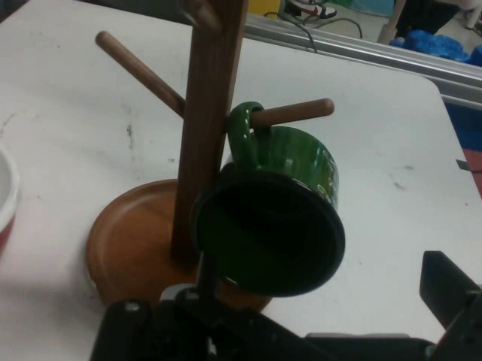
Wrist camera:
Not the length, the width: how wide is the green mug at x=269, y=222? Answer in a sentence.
Edge to edge, the green mug at x=269, y=222 spans 76 mm.
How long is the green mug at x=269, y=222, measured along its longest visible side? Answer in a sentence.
The physical length of the green mug at x=269, y=222 comes to roughly 108 mm.
